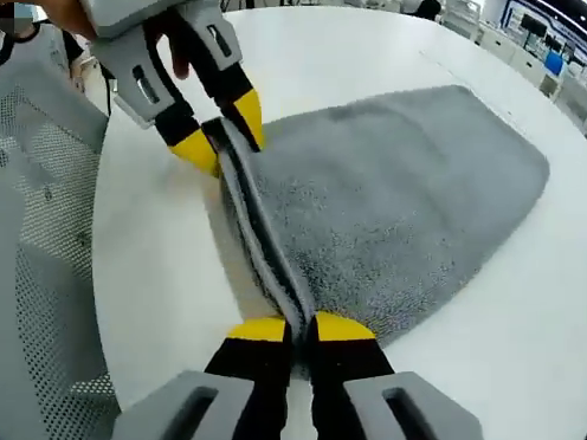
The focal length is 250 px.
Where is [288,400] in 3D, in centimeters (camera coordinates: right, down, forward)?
(-0.3, 9.7, 10.8)

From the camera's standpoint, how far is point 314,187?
166 millimetres

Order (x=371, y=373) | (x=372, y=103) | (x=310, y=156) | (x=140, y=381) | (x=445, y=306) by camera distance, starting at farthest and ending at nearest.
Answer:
1. (x=372, y=103)
2. (x=310, y=156)
3. (x=445, y=306)
4. (x=140, y=381)
5. (x=371, y=373)

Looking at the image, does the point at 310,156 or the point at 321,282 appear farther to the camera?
the point at 310,156

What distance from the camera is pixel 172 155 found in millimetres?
197

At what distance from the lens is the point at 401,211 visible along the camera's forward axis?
0.158 meters

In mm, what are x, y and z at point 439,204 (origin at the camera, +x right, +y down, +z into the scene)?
(107, -10, 161)

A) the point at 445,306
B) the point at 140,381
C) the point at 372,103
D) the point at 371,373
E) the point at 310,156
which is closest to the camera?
the point at 371,373

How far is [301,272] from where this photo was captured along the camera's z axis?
0.136 metres

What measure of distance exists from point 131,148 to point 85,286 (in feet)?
0.458

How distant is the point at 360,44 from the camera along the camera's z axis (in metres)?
0.376

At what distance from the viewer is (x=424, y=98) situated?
235 millimetres

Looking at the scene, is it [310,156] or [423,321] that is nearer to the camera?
[423,321]

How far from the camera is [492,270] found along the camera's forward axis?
5.83 inches

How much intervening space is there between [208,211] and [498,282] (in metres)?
0.227

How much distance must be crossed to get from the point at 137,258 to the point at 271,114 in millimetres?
177

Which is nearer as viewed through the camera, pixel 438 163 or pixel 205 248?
pixel 205 248

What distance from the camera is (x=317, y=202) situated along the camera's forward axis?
160 mm

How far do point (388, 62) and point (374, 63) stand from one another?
1.46 inches

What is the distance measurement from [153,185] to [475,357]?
27.0 centimetres

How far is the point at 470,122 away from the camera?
22.0 centimetres

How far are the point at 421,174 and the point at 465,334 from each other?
0.123 metres

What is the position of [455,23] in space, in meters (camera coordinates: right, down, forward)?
(1.720, -2.036, 1.593)
